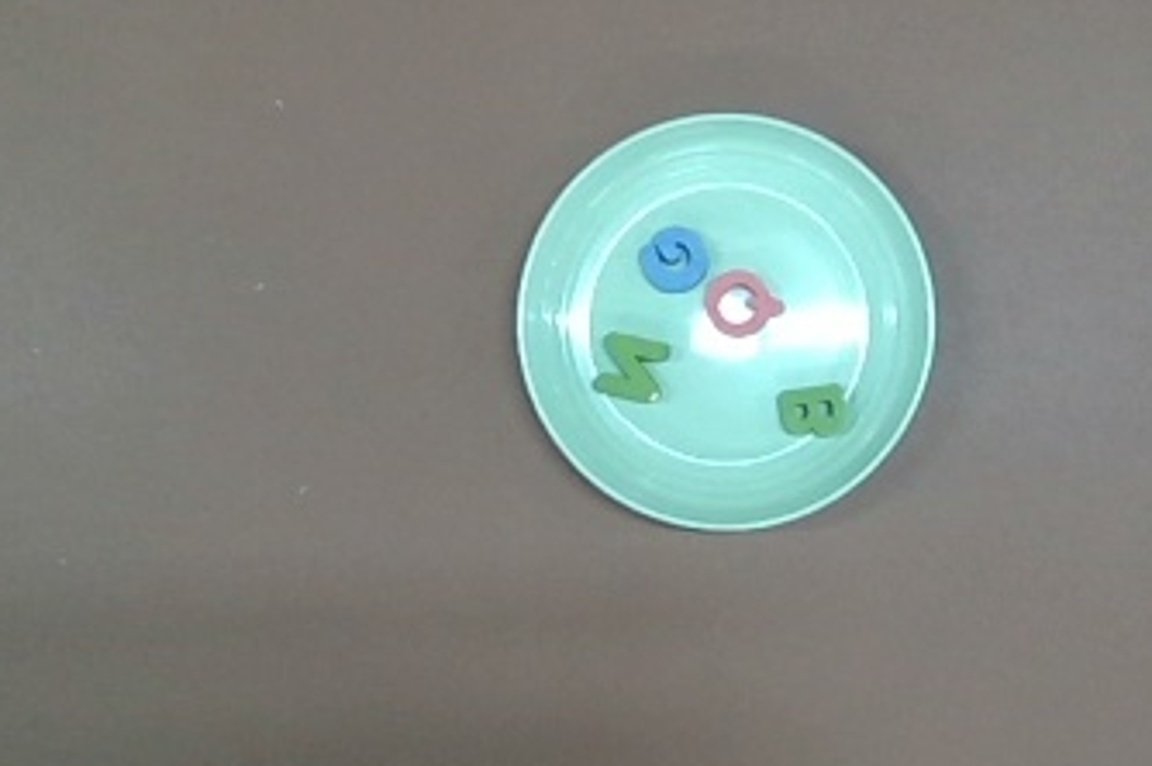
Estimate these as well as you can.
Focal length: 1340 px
Planning a pinch grasp: is the mint green plate narrower than the 10 centimeters finger gap? Return a boolean. -> False
